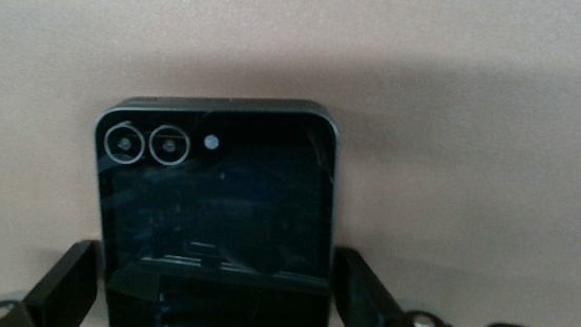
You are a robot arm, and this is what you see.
The camera is separated from the black phone at pixel (219, 221) by 12.2 centimetres.
The vertical component of the black phone at pixel (219, 221)'s offset from the gripper axis, in the wrist image, is 3.0 centimetres up.
